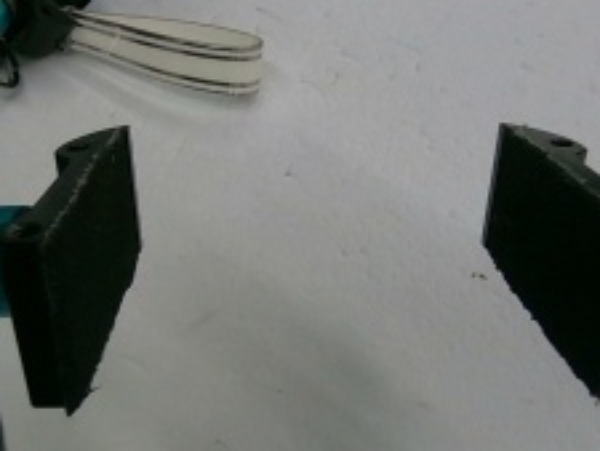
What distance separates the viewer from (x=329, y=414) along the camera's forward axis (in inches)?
6.03

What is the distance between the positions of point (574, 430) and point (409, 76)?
12.1 cm

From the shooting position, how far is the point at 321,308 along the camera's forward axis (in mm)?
166

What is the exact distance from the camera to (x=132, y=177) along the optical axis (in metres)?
0.114

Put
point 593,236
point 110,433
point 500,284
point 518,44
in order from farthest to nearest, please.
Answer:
point 518,44 → point 500,284 → point 110,433 → point 593,236

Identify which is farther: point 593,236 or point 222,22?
point 222,22

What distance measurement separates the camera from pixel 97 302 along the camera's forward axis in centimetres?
8.9

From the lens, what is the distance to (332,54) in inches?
8.21

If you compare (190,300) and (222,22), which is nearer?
(190,300)

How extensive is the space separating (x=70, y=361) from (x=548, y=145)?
83 millimetres

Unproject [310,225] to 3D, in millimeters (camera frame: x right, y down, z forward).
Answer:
(3, 0, 178)

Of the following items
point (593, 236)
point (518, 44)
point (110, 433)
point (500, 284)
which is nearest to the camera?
point (593, 236)

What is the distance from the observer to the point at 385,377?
15.7 centimetres

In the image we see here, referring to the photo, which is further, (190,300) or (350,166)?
(350,166)

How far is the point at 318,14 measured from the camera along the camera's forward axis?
21.8 cm

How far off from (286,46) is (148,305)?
0.350 feet

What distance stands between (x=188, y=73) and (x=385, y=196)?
0.268ft

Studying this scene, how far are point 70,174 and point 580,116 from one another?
17.2 centimetres

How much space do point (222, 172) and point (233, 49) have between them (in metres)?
0.043

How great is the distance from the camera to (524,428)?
152 millimetres

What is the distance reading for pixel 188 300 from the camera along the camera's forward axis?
16.7 centimetres

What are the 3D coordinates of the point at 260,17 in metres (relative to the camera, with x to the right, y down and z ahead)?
(-0.015, -0.079, 0.217)

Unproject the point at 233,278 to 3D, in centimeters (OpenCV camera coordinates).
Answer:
(-2.0, 1.5, 17.0)
